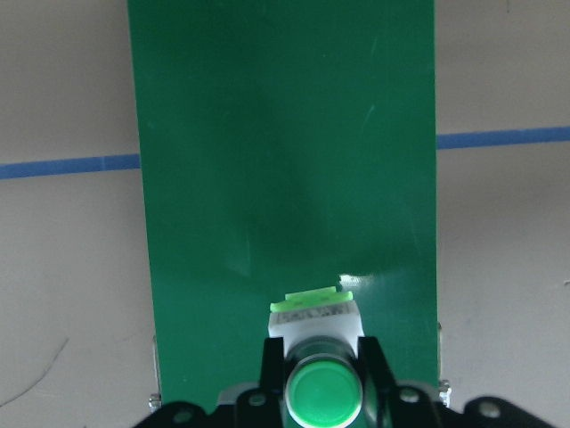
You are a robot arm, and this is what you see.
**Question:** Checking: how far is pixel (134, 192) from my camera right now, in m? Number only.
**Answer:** 0.281

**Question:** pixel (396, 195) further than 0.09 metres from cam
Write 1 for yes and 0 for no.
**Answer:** 1

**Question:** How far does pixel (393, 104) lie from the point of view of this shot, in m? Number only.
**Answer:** 0.200

